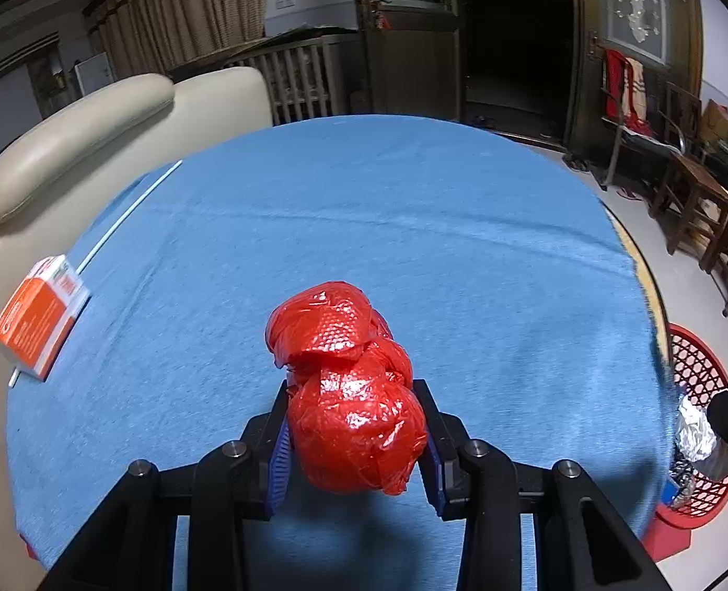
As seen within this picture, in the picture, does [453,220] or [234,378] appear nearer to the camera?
[234,378]

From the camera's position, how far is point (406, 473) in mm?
83

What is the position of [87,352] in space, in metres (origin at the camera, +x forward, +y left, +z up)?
(0.230, 0.276, -0.055)

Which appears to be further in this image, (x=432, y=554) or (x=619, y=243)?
(x=619, y=243)

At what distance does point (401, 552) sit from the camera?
0.126 meters

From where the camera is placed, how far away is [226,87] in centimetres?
68.1

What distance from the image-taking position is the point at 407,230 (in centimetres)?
30.9

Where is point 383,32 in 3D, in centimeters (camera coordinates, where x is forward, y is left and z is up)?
(133.2, -12.7, 145.1)

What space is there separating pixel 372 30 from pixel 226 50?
1051 mm

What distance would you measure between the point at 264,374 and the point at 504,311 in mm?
181

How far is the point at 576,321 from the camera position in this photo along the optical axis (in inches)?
8.50

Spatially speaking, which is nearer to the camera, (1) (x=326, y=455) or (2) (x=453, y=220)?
(1) (x=326, y=455)

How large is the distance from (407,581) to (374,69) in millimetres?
1964

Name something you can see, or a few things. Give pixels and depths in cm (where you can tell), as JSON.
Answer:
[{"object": "thin white stick", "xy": [126, 214], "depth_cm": 43.3}, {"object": "blue tablecloth", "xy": [403, 240], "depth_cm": 29.8}, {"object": "cream leather chair", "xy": [63, 141]}, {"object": "crumpled red plastic bag", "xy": [349, 386], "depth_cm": 8.4}]

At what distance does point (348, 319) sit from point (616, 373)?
21.4 cm

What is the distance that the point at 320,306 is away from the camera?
0.100m

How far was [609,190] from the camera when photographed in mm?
1604

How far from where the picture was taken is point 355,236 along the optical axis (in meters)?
0.307
